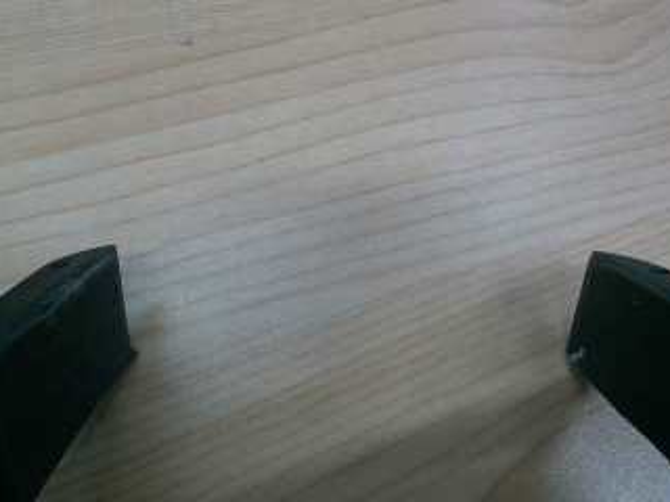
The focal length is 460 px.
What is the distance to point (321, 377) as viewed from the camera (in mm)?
105

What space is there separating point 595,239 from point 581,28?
0.259 ft

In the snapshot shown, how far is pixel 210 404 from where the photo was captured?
0.329 feet

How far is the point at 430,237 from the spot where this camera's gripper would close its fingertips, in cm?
2.6

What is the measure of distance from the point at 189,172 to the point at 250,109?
0.027m

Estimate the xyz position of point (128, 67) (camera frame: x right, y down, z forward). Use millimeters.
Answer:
(-64, -56, 136)

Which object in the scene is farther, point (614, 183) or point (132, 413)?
point (614, 183)

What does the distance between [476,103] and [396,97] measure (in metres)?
0.024

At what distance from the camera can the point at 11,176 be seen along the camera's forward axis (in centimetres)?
11.8

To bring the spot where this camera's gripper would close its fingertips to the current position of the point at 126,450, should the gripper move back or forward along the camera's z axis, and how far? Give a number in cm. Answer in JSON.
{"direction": "back", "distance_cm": 3.0}

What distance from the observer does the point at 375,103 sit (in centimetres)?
13.7

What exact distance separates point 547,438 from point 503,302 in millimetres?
32

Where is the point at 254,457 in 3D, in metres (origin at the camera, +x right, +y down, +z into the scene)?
(-0.018, 0.045, 0.097)

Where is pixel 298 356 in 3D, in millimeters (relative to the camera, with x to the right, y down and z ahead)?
(-9, 25, 106)

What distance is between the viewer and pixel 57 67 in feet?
0.439

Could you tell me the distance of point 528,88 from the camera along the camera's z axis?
0.473ft

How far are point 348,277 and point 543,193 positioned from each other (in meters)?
0.061

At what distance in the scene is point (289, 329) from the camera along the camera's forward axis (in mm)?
109

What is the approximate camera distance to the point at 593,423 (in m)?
0.106

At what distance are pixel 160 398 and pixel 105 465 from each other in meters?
0.020

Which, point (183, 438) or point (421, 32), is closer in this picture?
point (183, 438)

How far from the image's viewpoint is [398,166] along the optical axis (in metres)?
0.129

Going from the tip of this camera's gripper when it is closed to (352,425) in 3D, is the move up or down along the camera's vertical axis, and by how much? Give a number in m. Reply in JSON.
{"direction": "down", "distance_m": 0.031}

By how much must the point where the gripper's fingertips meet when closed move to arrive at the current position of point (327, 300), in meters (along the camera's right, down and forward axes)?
(-0.004, 0.005, -0.002)
